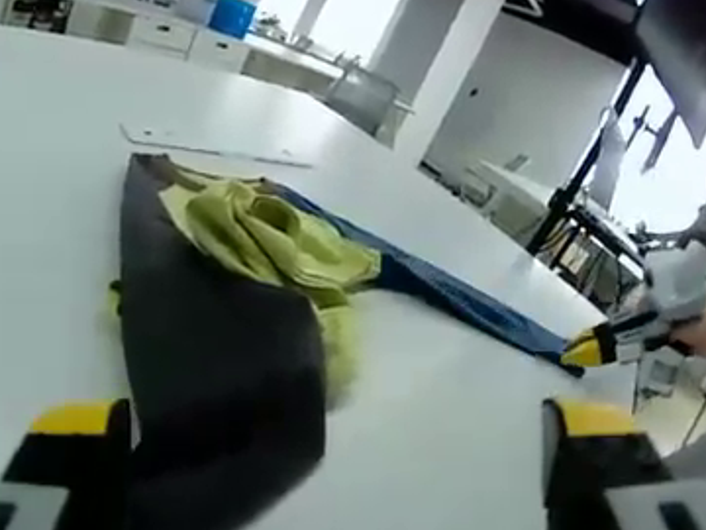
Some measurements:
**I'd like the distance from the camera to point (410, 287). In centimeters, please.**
42.9

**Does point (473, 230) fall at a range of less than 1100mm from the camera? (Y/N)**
Y

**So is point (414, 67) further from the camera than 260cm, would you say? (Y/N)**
Y

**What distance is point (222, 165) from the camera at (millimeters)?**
474

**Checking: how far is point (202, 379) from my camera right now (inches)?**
7.2

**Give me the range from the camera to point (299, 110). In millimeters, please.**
970

